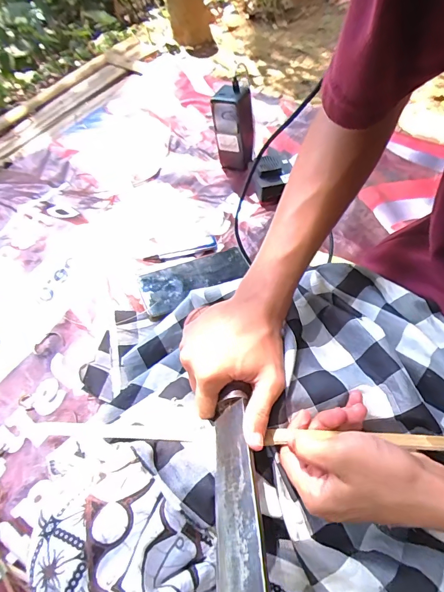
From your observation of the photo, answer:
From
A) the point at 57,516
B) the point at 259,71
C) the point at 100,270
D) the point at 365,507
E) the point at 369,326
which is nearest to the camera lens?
the point at 365,507

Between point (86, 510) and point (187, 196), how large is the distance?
51.5 centimetres

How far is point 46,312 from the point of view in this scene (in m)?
0.53

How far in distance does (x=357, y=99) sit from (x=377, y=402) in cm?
23.2

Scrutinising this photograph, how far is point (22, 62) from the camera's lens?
2.22 metres

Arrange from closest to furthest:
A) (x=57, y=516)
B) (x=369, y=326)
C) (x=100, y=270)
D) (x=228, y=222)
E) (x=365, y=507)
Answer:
(x=365, y=507) → (x=57, y=516) → (x=369, y=326) → (x=100, y=270) → (x=228, y=222)

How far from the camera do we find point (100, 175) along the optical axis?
694 mm

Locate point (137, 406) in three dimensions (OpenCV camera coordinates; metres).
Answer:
(-0.082, 0.108, 0.358)

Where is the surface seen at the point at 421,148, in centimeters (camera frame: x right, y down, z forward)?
(35.5, -26.4, 65.2)

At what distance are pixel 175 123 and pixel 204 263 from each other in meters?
0.40

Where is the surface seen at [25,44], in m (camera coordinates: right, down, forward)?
(-1.157, -1.478, 2.154)

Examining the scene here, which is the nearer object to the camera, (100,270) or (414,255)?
(414,255)

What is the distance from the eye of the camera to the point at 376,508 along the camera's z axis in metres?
0.23

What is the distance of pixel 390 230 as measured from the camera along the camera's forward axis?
593 mm

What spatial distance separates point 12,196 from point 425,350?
0.69 m

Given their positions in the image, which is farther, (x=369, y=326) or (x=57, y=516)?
(x=369, y=326)

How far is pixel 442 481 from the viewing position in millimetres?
225

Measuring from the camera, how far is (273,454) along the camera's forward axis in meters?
0.30

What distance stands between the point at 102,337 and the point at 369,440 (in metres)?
0.35

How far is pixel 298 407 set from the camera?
0.31 meters

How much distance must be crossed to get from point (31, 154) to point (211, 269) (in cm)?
48.7

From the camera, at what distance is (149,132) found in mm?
771

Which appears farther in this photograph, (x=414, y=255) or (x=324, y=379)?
(x=414, y=255)
